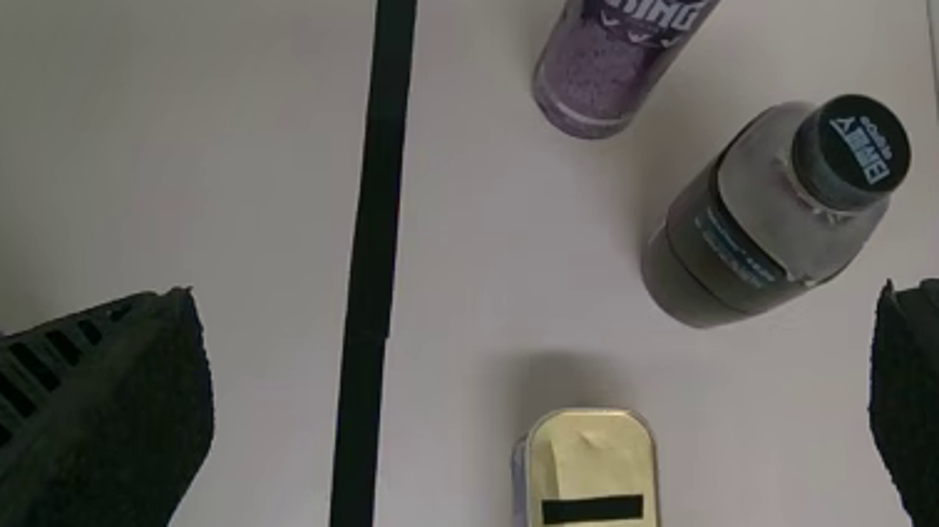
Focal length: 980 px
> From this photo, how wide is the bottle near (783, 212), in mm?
65 mm
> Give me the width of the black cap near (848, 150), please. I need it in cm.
4.1 cm
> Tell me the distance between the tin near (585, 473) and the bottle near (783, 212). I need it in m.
0.135 m
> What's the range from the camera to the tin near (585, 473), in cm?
40.4 cm
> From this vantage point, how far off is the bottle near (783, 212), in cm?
36.7 cm
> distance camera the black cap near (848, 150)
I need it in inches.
13.5 in
